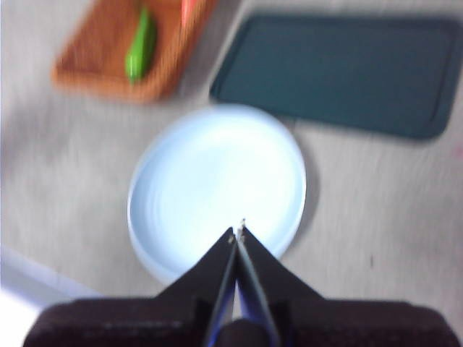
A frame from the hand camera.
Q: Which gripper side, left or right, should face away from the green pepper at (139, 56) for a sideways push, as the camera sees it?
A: right
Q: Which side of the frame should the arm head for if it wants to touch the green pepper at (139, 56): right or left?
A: left
